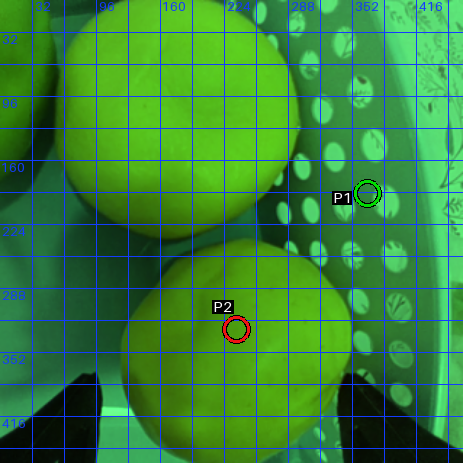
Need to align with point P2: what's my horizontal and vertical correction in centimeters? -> right: 0.4; up: 3.3
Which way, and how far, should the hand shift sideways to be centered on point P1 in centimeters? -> right: 4.0
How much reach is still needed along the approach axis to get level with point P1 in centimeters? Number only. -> 1.7
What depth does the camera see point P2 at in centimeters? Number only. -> 7.5
